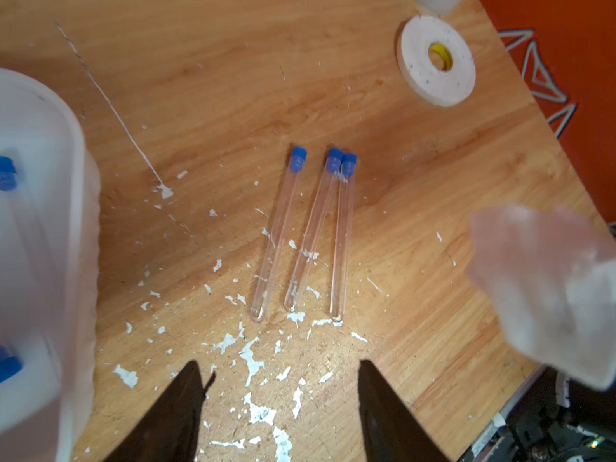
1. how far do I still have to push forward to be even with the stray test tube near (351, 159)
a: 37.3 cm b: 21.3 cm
b
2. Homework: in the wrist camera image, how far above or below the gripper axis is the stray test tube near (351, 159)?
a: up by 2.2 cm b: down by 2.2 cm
a
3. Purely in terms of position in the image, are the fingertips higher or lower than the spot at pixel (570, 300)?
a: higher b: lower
b
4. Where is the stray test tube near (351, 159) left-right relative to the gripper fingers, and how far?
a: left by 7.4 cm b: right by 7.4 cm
b
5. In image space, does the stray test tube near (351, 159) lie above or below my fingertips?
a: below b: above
b
